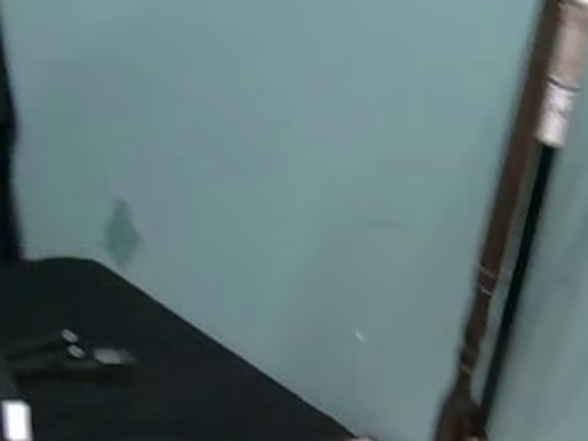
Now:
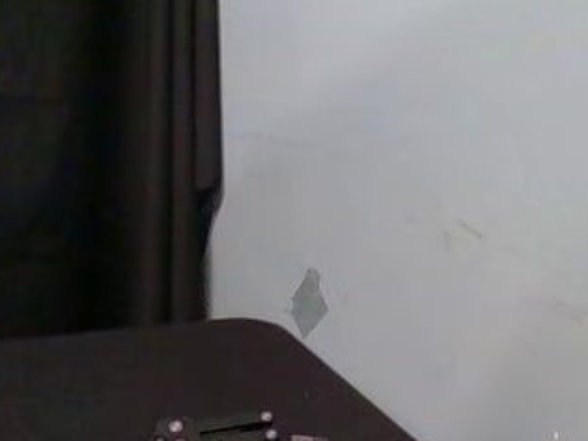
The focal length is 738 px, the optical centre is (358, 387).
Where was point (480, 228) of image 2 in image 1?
[271, 148]
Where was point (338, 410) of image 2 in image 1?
[161, 335]
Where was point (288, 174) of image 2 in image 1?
[83, 104]
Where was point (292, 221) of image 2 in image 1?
[93, 152]
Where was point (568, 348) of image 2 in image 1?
[358, 253]
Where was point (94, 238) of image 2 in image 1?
out of view
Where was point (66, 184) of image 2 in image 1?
out of view
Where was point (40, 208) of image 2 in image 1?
out of view
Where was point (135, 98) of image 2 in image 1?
out of view
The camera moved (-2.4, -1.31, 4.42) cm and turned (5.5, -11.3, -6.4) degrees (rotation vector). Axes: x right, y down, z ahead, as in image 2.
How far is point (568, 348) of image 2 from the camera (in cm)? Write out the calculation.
Same point in image 1: (358, 253)
Lens distortion: small
Without the rotation = (358, 253) rotated by (-5.5, 11.3, 6.4) degrees = (516, 332)
Disparity in x = 516 - 568 = -52 px
Pixels from centre = 516 - 358 = 158 px
Depth = (focal length * move right - pixels from centre * move ahead) / disparity = (738 * (-2.4) - 158 * 4.42) / (-52) = (-1771.2 - 698.36) / (-52) = -2469.56 / (-52) = 47.5 cm
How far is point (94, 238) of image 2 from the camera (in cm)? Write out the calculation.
Same point in image 1: out of view, so can't triangulate
Estimated depth: about 95.1 cm
